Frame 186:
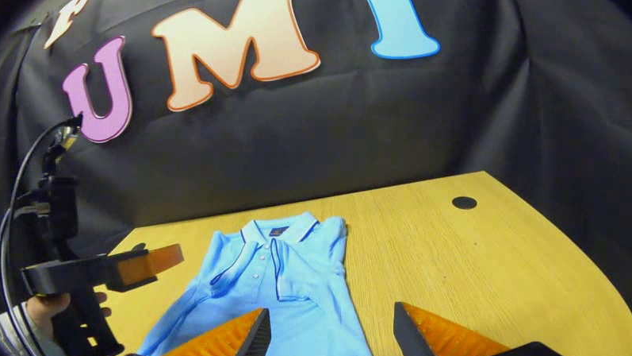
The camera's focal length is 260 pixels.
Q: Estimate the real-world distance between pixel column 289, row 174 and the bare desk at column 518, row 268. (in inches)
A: 20.6 inches
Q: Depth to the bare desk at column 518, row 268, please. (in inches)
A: 10.5 inches
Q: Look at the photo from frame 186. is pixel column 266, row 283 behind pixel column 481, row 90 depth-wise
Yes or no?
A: No
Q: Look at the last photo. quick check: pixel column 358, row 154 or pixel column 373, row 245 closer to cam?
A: Pixel column 373, row 245
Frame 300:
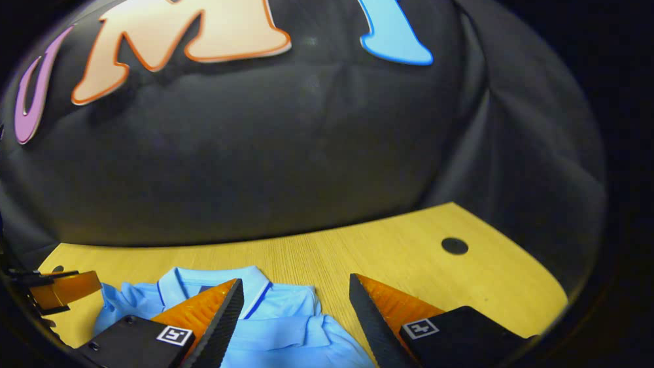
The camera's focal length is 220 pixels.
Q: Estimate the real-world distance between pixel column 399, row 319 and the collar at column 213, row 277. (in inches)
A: 10.6 inches
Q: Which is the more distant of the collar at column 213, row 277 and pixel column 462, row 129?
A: Pixel column 462, row 129
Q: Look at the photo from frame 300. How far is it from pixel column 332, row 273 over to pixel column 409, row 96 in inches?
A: 14.1 inches
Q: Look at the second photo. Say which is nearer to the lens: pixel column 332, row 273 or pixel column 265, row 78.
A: Pixel column 265, row 78
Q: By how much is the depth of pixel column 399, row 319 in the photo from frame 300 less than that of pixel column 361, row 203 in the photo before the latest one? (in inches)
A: 19.4 inches
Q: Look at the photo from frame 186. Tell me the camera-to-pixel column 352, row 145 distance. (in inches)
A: 22.5 inches
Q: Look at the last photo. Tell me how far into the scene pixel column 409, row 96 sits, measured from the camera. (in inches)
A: 12.8 inches
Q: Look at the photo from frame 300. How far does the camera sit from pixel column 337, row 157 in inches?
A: 12.7 inches
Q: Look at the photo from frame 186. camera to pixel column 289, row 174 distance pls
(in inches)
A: 23.7 inches
